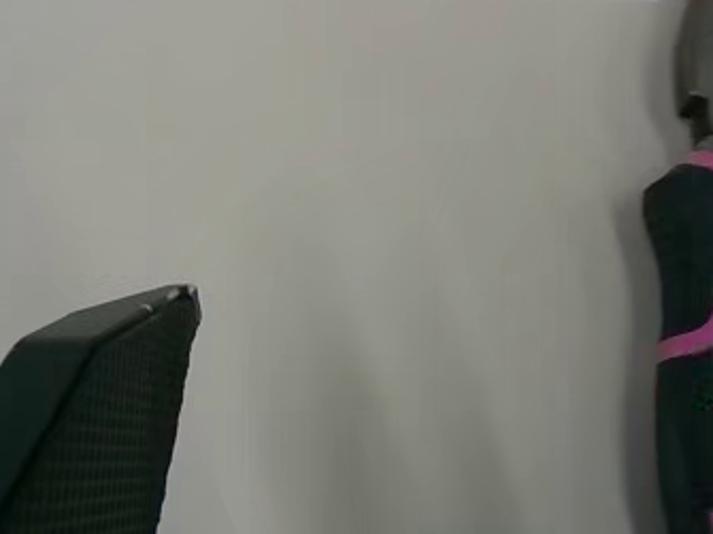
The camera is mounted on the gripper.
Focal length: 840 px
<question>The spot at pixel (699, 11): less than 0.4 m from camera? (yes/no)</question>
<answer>yes</answer>
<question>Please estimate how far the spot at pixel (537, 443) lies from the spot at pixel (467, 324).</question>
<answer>0.030 m</answer>
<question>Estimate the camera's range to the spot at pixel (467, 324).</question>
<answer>0.188 m</answer>
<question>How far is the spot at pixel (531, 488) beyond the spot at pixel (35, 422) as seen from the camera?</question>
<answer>0.110 m</answer>
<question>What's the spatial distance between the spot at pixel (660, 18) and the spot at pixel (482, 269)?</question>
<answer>0.086 m</answer>
